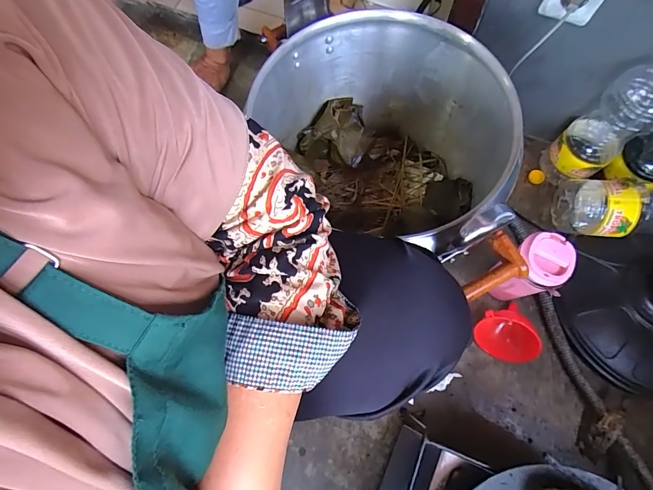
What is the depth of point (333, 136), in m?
0.665
